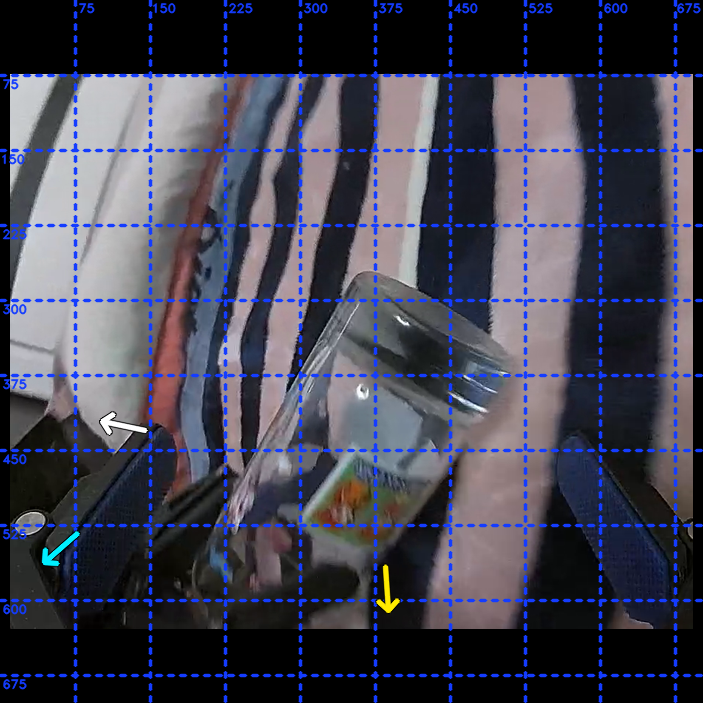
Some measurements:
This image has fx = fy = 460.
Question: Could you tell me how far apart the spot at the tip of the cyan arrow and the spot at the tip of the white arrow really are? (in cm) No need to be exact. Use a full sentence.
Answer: The estimated distance from the spot at the tip of the white arrow to the spot at the tip of the cyan arrow is 33 centimetres.

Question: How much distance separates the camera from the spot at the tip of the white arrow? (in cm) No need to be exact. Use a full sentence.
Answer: Looking through the camera, the spot at the tip of the white arrow is about 35 centimetres away.

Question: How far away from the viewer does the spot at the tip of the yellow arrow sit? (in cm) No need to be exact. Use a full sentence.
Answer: Seen from the camera, the spot at the tip of the yellow arrow lies at a depth of 16 centimetres.

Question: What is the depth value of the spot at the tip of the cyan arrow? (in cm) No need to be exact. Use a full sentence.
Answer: Looking through the camera, the spot at the tip of the cyan arrow is about 6 centimetres away.

